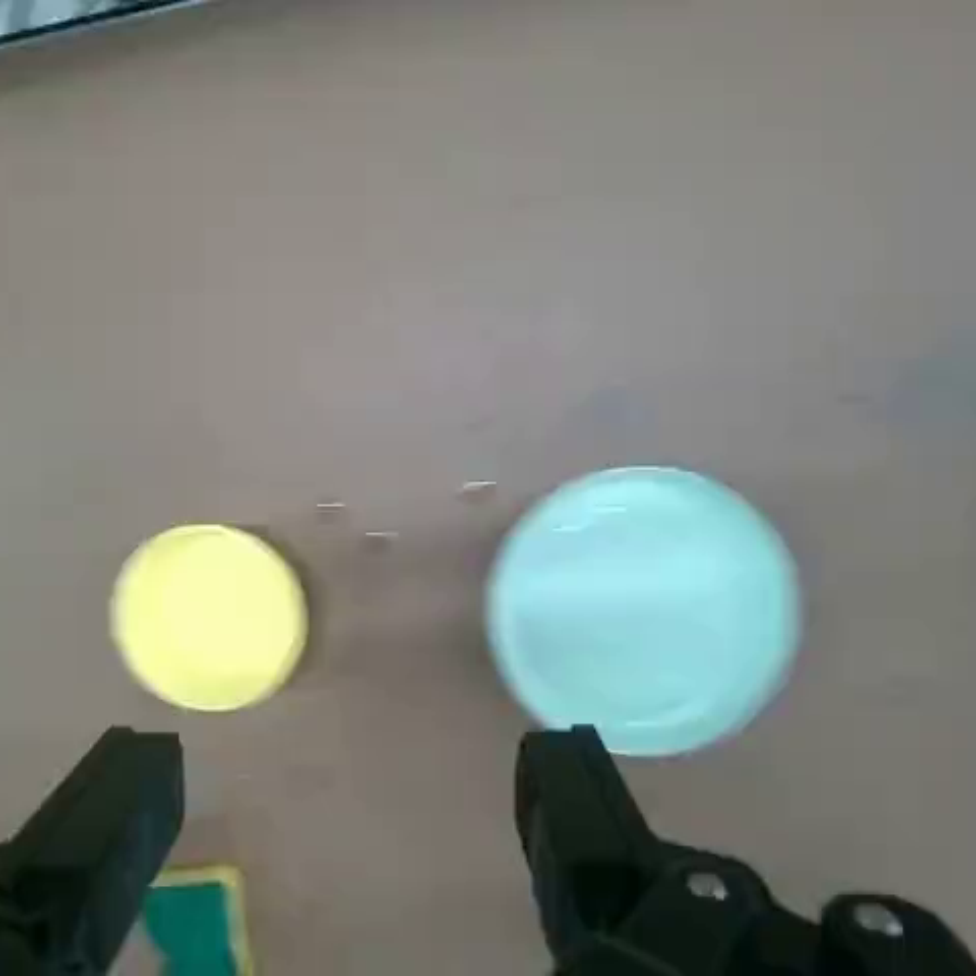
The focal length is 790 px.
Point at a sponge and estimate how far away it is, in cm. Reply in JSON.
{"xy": [192, 913], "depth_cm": 53.3}
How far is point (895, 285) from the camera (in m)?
0.48
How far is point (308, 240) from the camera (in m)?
0.51
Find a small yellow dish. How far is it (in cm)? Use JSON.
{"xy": [206, 608], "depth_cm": 52.6}
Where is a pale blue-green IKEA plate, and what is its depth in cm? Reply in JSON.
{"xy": [645, 608], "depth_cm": 50.3}
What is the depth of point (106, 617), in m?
0.54
